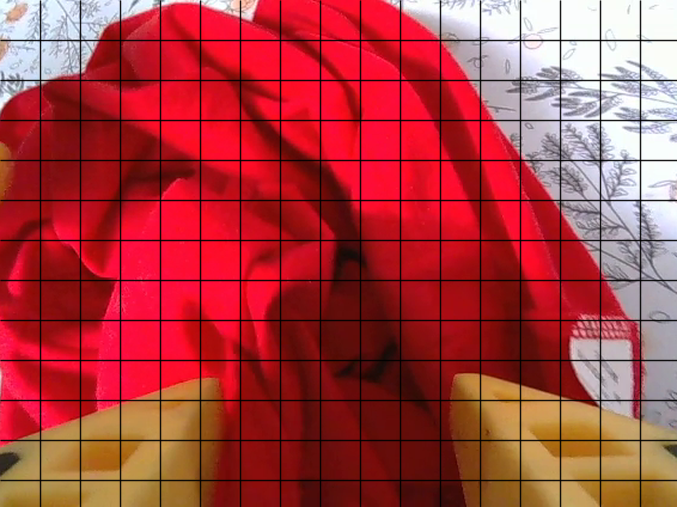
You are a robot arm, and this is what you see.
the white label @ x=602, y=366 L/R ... right
